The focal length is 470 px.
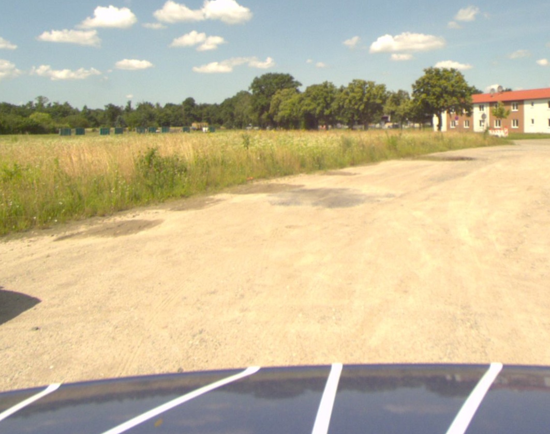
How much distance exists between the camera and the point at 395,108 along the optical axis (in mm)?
70888

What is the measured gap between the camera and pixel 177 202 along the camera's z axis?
10.9 m

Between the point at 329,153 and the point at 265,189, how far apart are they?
562 cm

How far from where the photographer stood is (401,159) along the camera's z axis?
22499mm

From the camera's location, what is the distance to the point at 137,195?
10.7 meters

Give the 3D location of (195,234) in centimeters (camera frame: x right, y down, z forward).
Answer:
(-122, 23, 807)

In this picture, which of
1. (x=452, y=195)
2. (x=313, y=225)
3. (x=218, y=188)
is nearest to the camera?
(x=313, y=225)

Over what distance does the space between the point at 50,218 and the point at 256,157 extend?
290 inches

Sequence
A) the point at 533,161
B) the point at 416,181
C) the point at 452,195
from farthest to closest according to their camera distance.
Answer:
the point at 533,161, the point at 416,181, the point at 452,195

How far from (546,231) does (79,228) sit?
778 centimetres

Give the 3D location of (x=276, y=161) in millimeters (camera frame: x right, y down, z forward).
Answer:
(122, -1863, 15638)

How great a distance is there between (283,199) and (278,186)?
6.65 feet

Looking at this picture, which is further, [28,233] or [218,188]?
[218,188]

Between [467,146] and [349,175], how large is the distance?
19111mm

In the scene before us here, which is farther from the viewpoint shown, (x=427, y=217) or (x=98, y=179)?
(x=98, y=179)

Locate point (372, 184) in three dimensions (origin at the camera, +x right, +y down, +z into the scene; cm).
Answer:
(286, -92, 1327)

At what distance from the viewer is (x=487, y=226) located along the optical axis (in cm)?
745

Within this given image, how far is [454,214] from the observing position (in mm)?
8583

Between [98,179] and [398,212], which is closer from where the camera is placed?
[398,212]

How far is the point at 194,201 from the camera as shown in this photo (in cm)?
1126

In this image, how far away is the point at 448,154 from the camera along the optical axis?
965 inches

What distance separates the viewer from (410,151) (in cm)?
2356

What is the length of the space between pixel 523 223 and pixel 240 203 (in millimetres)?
5917
